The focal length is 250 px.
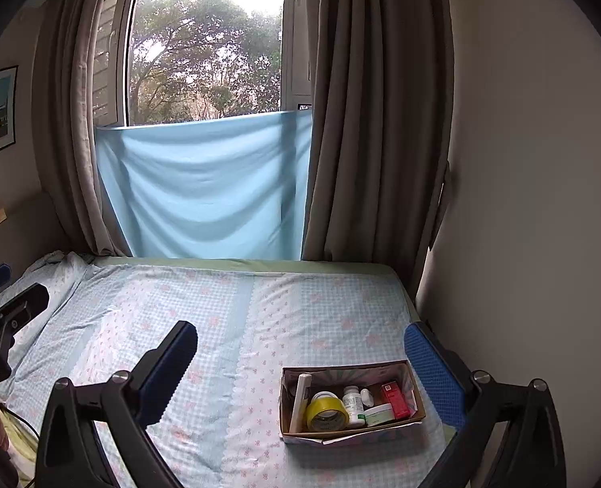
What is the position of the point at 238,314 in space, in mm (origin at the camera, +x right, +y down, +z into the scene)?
(-210, 240, 797)

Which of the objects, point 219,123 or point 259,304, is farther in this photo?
point 219,123

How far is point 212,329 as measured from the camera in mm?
736

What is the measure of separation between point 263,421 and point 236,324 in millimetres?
346

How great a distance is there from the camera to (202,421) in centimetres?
46.2

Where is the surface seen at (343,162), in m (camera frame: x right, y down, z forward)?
(0.160, -0.302, 0.872)

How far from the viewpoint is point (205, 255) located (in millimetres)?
1314

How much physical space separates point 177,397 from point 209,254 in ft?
2.934

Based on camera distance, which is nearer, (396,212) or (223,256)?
(396,212)

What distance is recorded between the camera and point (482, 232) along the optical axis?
0.645 meters

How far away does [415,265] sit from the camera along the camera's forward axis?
1.020 metres

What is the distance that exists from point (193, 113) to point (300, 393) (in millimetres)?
1208

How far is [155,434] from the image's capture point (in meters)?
0.396

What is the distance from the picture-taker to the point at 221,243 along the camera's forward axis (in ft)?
4.207

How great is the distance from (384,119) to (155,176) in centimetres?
111.3

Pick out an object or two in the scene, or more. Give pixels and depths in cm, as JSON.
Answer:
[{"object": "box", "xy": [351, 431], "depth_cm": 38.2}, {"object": "green-lidded jar", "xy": [379, 414], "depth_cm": 43.5}, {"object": "tape roll", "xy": [325, 414], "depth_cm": 45.3}, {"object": "red carton", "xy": [395, 399], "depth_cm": 48.4}, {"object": "white bottle", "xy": [353, 405], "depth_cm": 48.1}]

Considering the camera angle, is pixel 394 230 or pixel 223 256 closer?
pixel 394 230

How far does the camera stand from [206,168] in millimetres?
1090
